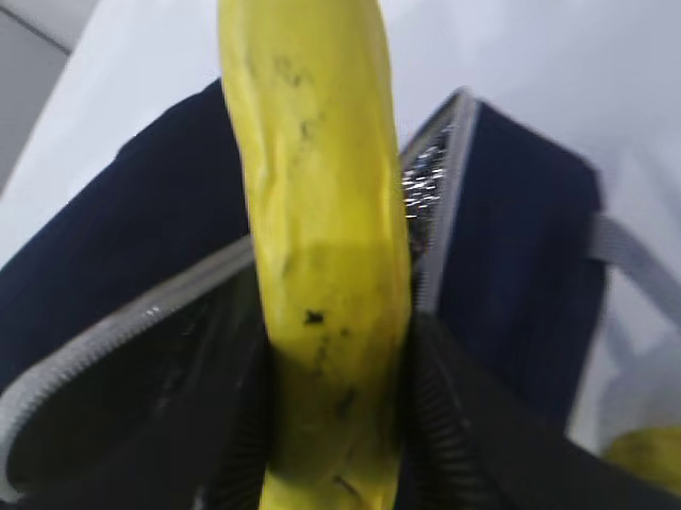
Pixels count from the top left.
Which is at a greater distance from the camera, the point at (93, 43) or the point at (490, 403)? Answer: The point at (93, 43)
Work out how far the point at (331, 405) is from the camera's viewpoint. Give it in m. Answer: 0.100 m
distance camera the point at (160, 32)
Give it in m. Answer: 0.567 m
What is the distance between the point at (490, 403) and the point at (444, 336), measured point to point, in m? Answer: 0.023 m
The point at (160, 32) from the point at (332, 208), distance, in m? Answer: 0.556 m
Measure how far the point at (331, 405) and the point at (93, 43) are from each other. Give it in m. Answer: 0.663 m
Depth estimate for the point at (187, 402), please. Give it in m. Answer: 0.081 m
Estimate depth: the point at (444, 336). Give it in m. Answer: 0.102 m
